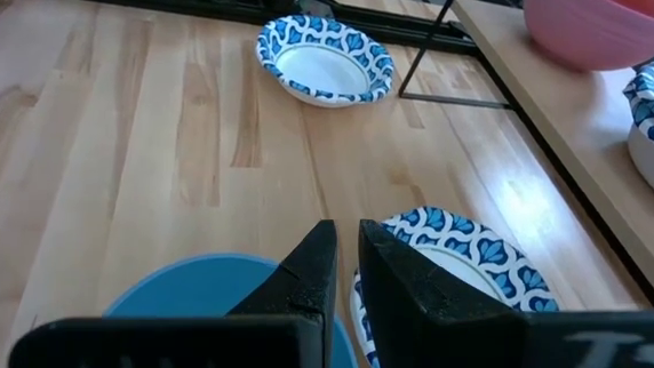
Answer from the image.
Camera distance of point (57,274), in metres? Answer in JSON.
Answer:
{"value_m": 0.269}
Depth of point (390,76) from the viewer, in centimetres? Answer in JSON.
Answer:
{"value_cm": 48.1}
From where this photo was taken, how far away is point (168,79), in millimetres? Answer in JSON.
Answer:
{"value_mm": 432}
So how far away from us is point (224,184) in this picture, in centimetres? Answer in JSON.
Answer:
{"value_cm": 35.9}
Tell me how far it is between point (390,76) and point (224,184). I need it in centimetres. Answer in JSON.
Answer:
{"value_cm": 26.0}
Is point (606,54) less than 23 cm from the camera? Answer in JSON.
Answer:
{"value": false}
